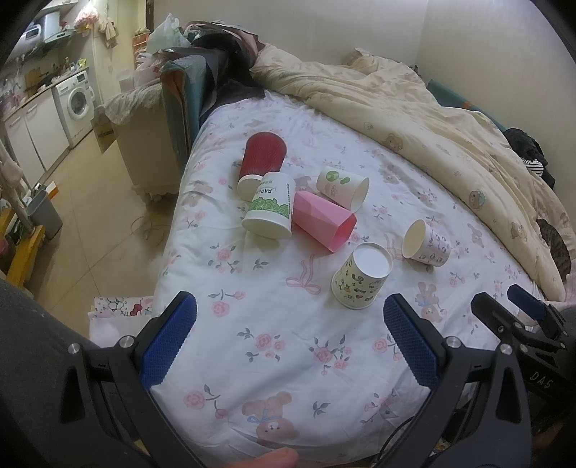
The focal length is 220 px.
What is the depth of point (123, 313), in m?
0.472
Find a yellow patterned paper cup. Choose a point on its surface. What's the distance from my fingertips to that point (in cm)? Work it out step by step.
Where the fingertips would meet: at (288, 288), depth: about 13.1 cm
Yellow patterned paper cup: at (362, 277), depth: about 24.0 cm
Forward = object depth - fingertip depth = 24.0 - 13.1 = 10.9 cm
Right of the fingertips: about 8.4 cm
Down from the fingertips: about 1.8 cm
Straight-line distance = sqrt(forward^2 + right^2 + down^2) = sqrt(10.9^2 + 8.4^2 + 1.8^2) = 13.9 cm
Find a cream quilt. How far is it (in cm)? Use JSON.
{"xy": [431, 119], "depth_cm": 69.8}
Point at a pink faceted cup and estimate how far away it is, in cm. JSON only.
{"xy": [324, 219], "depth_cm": 30.2}
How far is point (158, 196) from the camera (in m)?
0.962
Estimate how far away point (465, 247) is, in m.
0.363
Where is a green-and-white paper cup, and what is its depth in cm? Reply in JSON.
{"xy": [269, 205], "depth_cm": 28.6}
